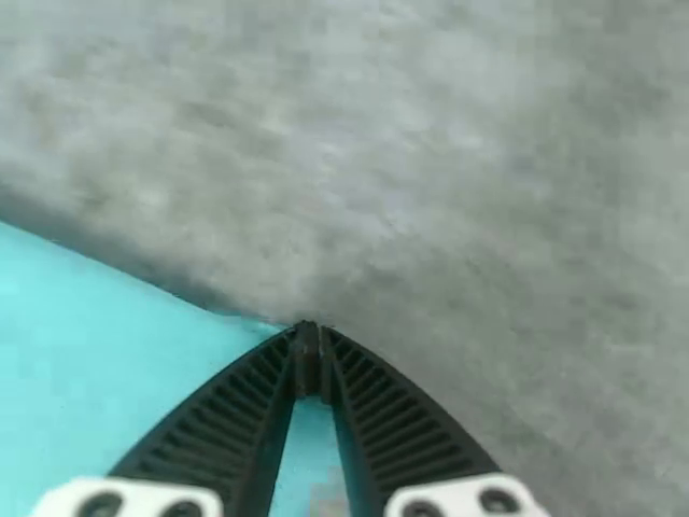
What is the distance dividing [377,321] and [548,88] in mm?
76

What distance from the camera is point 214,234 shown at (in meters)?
0.121

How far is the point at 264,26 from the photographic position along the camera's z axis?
11.4 cm

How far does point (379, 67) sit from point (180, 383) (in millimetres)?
93

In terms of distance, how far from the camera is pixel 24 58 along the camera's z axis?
0.352 feet

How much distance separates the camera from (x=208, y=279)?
0.123 meters

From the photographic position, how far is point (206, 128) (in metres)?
0.116

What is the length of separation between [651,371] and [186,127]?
0.490 feet

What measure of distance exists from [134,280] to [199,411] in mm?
43

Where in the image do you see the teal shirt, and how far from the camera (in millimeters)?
[97,357], 117 millimeters

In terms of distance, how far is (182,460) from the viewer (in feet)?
0.272

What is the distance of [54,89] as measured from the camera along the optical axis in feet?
0.359

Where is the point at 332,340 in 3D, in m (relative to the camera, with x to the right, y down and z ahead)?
(-0.006, 0.021, 0.124)

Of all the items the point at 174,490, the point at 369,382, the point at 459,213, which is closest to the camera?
the point at 174,490

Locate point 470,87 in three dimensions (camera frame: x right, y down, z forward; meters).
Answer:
(0.030, -0.044, 0.124)

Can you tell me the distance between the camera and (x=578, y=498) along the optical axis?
15.4 centimetres

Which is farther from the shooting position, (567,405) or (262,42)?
(567,405)

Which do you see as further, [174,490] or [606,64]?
[606,64]
